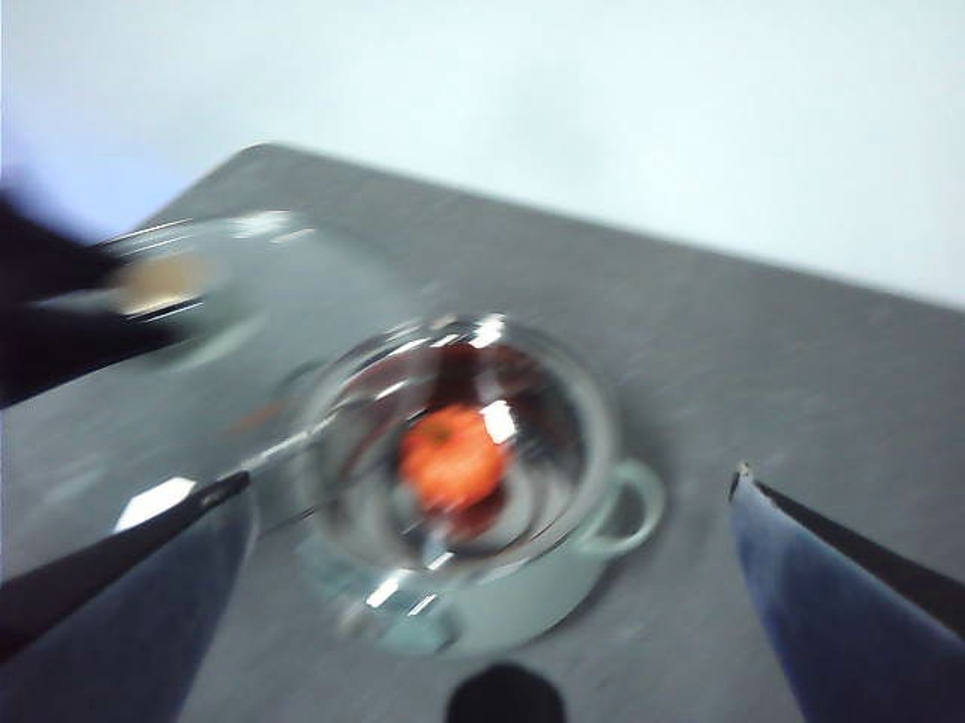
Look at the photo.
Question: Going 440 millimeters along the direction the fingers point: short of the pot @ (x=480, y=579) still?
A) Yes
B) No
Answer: B)

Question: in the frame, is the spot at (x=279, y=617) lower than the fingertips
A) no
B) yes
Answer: B)

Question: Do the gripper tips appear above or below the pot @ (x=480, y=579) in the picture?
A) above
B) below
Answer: A)

